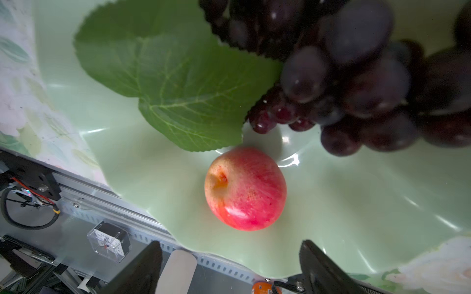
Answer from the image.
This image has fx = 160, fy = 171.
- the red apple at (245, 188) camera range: 10.7 centimeters
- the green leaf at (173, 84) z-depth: 6.8 centimeters
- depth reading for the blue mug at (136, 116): Not in view
